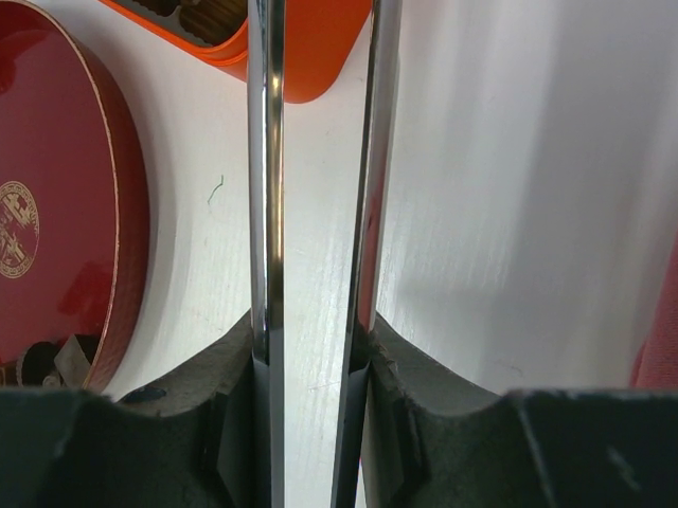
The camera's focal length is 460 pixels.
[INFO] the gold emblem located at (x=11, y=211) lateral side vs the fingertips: Left
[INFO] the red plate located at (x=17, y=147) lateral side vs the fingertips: Left
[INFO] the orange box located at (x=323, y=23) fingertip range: 11 cm
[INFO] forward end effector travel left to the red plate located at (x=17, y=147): 18 cm
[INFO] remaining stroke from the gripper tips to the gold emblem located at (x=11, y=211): 15 cm
